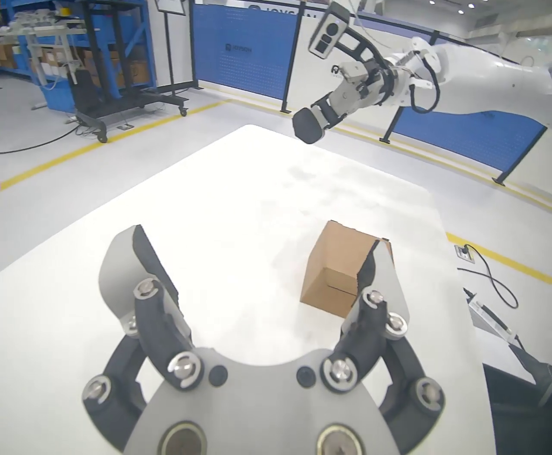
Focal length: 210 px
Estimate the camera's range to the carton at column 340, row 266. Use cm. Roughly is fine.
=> 22 cm
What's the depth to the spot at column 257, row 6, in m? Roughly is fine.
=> 2.35 m
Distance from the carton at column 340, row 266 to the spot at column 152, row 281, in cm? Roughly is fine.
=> 19 cm
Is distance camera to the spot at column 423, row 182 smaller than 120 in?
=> yes
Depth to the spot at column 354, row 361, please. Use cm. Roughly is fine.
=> 6 cm
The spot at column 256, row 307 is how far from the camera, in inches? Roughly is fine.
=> 10 in
